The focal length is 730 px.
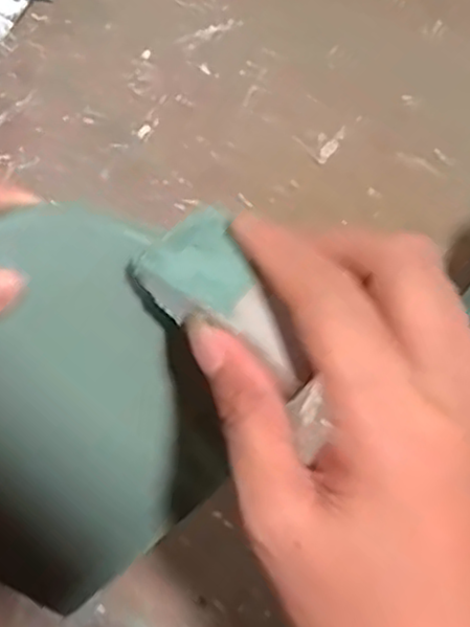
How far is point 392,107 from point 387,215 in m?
0.084

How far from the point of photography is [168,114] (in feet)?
1.619

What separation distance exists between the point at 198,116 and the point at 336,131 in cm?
9.5

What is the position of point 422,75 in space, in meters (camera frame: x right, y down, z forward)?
(0.130, -0.170, 0.527)

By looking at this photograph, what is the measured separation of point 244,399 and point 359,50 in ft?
1.278

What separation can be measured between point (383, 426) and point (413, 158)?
35.3 cm

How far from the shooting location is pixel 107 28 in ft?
1.673

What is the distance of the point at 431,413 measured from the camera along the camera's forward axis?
0.628 feet

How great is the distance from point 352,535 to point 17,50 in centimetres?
42.6

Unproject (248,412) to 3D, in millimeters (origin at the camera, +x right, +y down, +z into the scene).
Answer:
(3, 27, 214)

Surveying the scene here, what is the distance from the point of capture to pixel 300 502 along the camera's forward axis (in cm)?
20.2

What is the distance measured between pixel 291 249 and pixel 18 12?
15.06 inches

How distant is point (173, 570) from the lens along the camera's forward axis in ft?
1.343

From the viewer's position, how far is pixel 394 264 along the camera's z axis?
21.5 centimetres

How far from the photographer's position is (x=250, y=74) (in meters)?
0.512

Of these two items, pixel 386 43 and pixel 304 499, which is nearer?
pixel 304 499

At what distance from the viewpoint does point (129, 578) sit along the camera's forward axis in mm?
402

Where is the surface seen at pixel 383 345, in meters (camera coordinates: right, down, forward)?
(0.036, 0.007, 0.197)

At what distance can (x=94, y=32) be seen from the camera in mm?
508

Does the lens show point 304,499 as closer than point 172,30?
Yes
